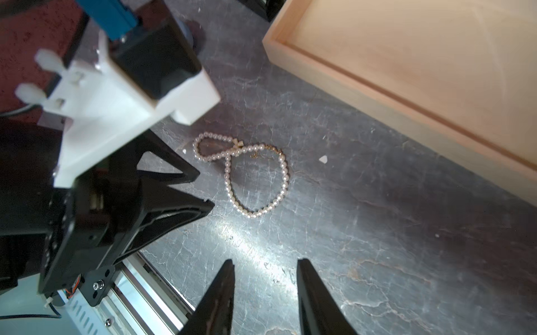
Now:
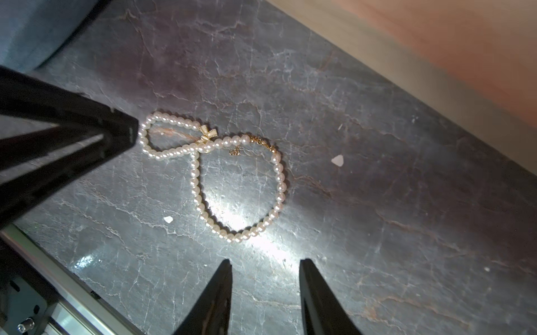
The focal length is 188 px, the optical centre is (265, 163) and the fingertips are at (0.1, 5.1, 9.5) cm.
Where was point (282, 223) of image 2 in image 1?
[286, 204]
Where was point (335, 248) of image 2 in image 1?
[324, 222]
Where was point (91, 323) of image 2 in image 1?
[143, 288]
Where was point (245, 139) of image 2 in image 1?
[261, 146]
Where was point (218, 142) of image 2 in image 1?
[244, 149]
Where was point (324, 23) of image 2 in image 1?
[309, 76]
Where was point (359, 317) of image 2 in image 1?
[345, 277]
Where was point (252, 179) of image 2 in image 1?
[266, 174]
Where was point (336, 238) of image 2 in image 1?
[325, 214]
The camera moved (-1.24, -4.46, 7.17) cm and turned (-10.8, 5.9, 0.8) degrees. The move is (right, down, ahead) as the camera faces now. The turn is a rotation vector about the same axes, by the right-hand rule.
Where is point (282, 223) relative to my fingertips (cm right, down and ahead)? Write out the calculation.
Match in image 1: (286, 204)
Lens distortion: small
Corrected for the turn = (286, 204) rotated by (10.8, -5.9, -0.8) degrees = (267, 168)
Shift in y = 168 - 223 = -55 px
Pixels from centre = 168 - 163 = 5 px
Depth = (focal length × move down - pixels from centre × move ahead) / shift = (188 × (-4.46) - 5 × 7.17) / (-55) = (-838.48 - 35.85) / (-55) = -874.33 / (-55) = 15.9 cm
Right of the camera ≈ 1.4 cm
Down from the camera ≈ 4.7 cm
Offset = (right, down, depth) - fingertips = (1.4, 4.7, 15.9) - (0.1, 5.1, 9.5) = (1.3, -0.4, 6.4) cm
If I closed now, would that point be between the fingertips? no
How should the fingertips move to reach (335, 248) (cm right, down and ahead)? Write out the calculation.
Match in image 1: (324, 222)
Lens distortion: small
Corrected for the turn = (324, 222) rotated by (10.8, -5.9, -0.8) degrees = (302, 183)
Shift in y = 183 - 248 = -65 px
Pixels from centre = 183 - 163 = 20 px
Depth = (focal length × move down - pixels from centre × move ahead) / shift = (188 × (-4.46) - 20 × 7.17) / (-65) = (-838.48 - 143.4) / (-65) = -981.88 / (-65) = 15.1 cm
Right of the camera ≈ 5.7 cm
Down from the camera ≈ 6.3 cm
Offset = (right, down, depth) - fingertips = (5.7, 6.3, 15.1) - (0.1, 5.1, 9.5) = (5.6, 1.2, 5.6) cm
If I closed now, would that point be between the fingertips? no
